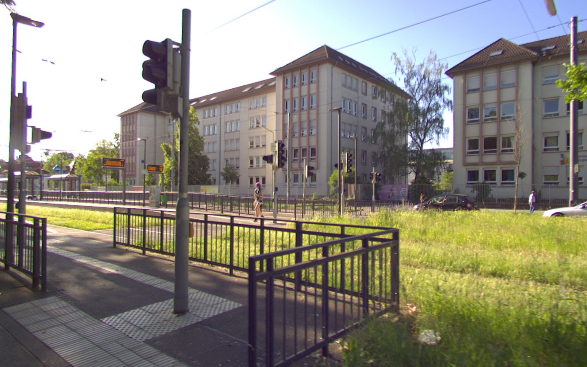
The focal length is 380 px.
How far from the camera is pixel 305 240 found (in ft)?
31.8

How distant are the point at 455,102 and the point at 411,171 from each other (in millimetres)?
8987

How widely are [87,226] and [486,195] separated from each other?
35.2 m

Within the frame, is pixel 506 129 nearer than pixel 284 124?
Yes

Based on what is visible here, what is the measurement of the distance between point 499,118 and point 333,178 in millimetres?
17914

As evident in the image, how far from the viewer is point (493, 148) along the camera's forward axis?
149ft

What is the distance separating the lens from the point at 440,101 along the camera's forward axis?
4657 centimetres

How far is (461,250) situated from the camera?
8.45m

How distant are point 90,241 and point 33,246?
1315 millimetres

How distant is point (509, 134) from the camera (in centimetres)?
3905

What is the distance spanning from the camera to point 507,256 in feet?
22.9

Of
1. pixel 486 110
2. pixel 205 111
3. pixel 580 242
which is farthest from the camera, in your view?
pixel 205 111

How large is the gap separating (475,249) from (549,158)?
118ft

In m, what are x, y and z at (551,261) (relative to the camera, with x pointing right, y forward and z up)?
(4.33, 6.56, -1.28)

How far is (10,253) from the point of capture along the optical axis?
770 cm

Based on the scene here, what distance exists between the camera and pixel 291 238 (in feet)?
32.4

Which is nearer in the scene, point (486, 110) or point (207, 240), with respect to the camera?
point (207, 240)

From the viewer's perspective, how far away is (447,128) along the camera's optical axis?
48.8m

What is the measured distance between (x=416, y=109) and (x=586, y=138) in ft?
49.6

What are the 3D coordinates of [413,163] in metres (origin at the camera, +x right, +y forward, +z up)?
(14.30, 46.20, 2.31)

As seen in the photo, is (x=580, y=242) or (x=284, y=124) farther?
(x=284, y=124)

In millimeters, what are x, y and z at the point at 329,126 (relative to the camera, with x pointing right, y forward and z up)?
(4482, 48014, 6909)

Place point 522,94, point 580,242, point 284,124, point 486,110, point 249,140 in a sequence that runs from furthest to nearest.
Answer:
point 249,140, point 284,124, point 486,110, point 522,94, point 580,242
